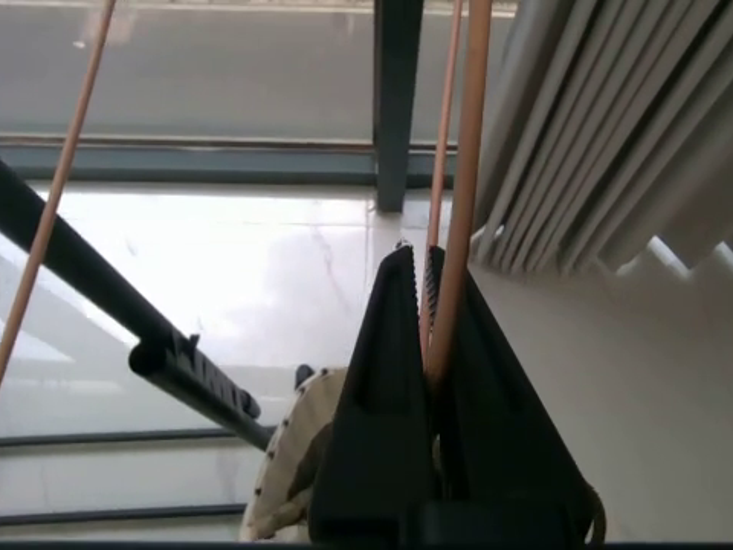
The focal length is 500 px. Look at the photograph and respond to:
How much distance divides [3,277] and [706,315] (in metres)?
1.579

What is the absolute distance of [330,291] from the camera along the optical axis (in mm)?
1101

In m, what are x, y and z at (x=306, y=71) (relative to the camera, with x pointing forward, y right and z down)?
(1.000, -0.121, -0.412)

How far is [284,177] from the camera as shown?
1171 mm

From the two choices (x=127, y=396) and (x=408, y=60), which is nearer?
(x=408, y=60)

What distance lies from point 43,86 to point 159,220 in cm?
35.8

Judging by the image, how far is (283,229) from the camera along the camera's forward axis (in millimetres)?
1152

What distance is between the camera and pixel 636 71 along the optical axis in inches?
26.13

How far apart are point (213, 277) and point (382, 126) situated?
49.9 centimetres

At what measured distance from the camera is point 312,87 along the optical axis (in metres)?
1.037

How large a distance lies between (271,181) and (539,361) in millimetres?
739

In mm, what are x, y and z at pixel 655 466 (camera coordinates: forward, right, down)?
(992, 595, 394)

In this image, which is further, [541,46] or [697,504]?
[697,504]

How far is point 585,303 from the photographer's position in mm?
1105

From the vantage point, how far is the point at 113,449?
974 millimetres

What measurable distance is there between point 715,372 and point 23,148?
166.2 cm

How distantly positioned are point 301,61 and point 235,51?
4.98 inches

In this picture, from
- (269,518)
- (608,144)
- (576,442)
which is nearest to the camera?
(269,518)

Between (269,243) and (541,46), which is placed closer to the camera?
(541,46)

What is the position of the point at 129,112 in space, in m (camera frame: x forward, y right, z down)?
(1.113, -0.531, -0.365)

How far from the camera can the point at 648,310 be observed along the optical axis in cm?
110.4

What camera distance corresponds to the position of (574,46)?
646mm

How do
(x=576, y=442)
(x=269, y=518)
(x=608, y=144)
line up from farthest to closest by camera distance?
1. (x=576, y=442)
2. (x=608, y=144)
3. (x=269, y=518)
